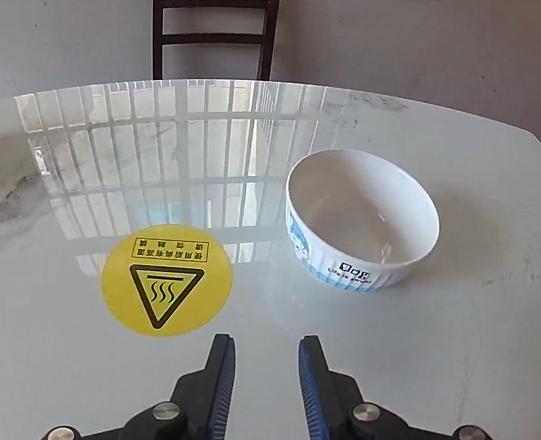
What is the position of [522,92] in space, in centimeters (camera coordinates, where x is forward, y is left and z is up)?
(121.5, -113.9, 60.9)

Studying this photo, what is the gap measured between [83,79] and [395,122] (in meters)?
0.918

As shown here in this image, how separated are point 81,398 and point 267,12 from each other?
0.988 m

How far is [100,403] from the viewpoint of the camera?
6.91 inches

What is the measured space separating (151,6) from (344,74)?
0.648 metres

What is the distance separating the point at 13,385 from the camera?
0.168 meters

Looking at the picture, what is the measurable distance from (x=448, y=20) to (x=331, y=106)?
36.23 inches

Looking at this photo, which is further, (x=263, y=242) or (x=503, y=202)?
(x=503, y=202)

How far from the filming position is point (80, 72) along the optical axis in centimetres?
88.5

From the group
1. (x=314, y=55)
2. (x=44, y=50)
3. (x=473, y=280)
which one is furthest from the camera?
(x=314, y=55)

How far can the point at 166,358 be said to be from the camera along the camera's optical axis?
0.670 ft

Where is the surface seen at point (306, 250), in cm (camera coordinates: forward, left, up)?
(22.5, -2.3, -1.9)

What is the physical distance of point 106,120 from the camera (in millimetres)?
374

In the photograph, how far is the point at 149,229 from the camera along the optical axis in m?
0.274

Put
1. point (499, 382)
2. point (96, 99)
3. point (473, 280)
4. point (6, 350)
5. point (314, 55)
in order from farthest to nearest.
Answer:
point (314, 55) → point (96, 99) → point (473, 280) → point (499, 382) → point (6, 350)

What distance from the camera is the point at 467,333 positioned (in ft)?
0.800

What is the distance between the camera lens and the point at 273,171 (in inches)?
13.47

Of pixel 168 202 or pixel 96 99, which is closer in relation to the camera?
pixel 168 202

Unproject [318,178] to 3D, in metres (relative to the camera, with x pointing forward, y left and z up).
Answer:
(0.272, -0.037, 0.033)

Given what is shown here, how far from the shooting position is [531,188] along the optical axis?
1.376 feet

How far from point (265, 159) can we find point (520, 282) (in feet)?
0.969

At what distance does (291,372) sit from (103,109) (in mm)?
374

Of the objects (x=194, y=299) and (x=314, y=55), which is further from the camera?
(x=314, y=55)
